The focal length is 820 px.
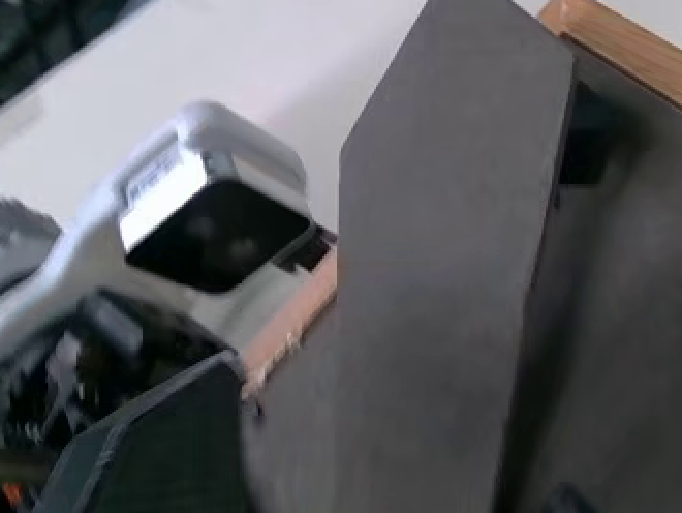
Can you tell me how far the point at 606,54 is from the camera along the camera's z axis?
16.7 cm

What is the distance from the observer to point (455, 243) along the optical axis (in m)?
0.144

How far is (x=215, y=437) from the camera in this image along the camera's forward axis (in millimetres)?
97

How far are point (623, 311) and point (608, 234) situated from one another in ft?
0.052

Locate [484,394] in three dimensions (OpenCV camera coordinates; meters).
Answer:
(0.025, 0.024, 0.139)

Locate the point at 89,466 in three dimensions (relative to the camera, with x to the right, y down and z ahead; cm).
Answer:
(-2.4, 2.0, 8.1)

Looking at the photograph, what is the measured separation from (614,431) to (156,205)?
0.127m

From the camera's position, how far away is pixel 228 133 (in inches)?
8.37

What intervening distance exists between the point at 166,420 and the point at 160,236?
129 millimetres

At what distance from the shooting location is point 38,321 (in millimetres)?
226

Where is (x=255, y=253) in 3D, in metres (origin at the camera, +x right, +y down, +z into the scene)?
(-0.023, -0.001, 0.232)

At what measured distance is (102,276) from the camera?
0.741 ft

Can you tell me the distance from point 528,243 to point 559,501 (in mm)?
48

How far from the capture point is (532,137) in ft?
0.454

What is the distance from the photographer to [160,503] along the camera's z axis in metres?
0.084

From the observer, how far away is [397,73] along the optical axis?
5.98 inches
